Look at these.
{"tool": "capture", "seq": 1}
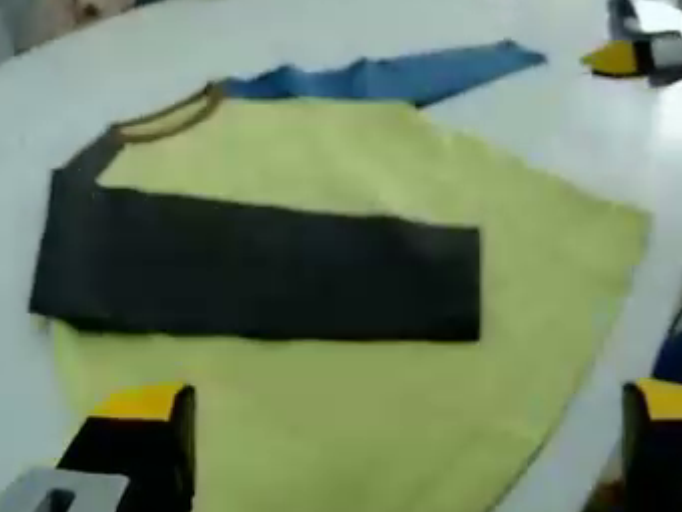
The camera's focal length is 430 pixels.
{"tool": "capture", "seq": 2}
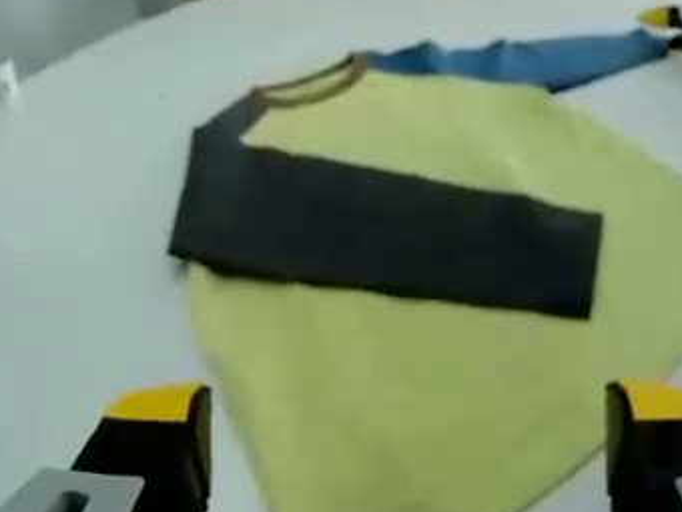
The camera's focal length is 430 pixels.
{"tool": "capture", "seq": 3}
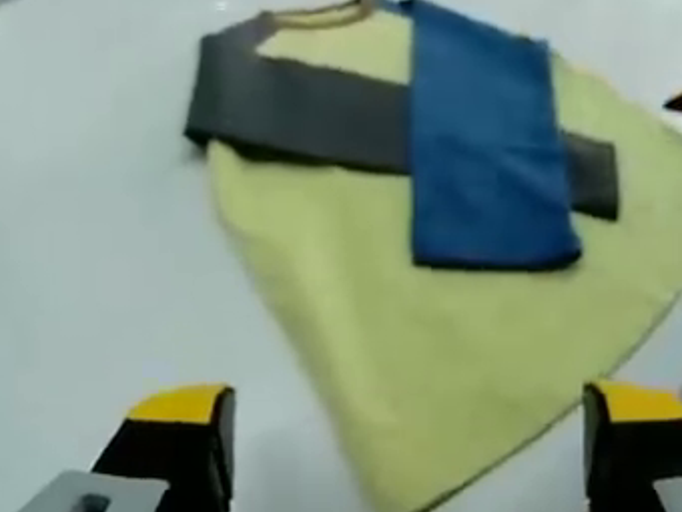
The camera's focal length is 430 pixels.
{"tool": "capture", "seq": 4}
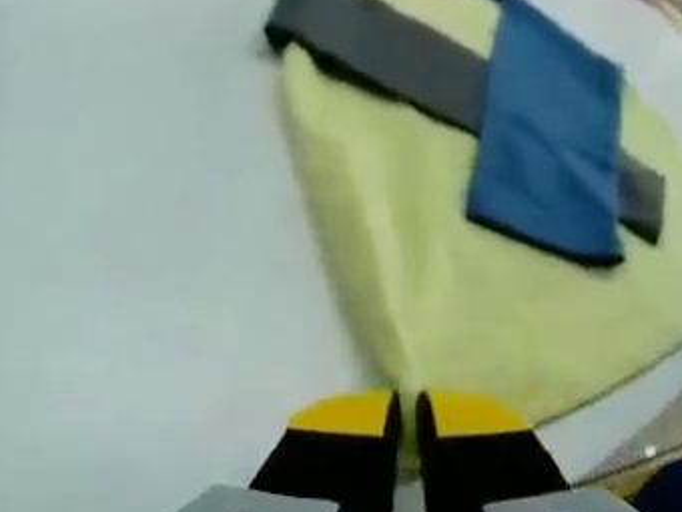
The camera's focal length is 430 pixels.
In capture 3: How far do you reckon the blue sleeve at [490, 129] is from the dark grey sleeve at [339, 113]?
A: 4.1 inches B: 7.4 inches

A: 4.1 inches

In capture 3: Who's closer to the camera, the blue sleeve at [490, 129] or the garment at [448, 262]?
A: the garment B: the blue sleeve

A: the garment

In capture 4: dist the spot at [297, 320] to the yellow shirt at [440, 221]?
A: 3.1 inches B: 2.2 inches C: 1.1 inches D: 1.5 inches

A: 3.1 inches

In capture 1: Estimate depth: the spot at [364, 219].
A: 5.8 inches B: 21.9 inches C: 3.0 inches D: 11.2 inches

D: 11.2 inches

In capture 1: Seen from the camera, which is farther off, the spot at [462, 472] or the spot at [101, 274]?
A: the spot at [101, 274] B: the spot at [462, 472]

A: the spot at [101, 274]

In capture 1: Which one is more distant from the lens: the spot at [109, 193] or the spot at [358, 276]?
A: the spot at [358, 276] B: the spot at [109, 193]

B: the spot at [109, 193]

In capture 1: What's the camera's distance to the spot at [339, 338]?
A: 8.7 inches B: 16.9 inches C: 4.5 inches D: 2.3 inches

A: 8.7 inches

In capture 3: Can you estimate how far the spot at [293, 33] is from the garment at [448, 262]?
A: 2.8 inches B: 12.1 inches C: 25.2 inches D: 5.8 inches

B: 12.1 inches

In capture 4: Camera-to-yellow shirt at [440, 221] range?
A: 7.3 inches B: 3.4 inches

A: 7.3 inches

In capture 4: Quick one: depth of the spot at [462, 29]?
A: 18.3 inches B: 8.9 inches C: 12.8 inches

C: 12.8 inches

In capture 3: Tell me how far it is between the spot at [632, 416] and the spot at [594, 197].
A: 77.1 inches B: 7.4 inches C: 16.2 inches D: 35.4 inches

B: 7.4 inches

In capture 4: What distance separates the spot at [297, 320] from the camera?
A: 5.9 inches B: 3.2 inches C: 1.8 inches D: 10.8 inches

A: 5.9 inches

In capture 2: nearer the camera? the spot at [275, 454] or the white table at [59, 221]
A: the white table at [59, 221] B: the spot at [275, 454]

B: the spot at [275, 454]

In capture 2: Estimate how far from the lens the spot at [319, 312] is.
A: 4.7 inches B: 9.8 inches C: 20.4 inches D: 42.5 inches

B: 9.8 inches

